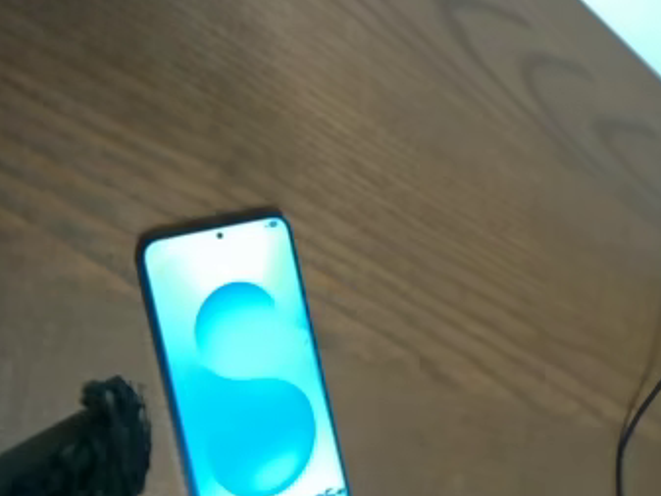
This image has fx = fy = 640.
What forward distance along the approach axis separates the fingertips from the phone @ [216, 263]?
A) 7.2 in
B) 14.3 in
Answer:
A)
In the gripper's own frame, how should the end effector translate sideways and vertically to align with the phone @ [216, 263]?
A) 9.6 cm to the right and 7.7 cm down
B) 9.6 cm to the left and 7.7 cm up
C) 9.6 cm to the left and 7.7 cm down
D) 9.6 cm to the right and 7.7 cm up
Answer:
C)
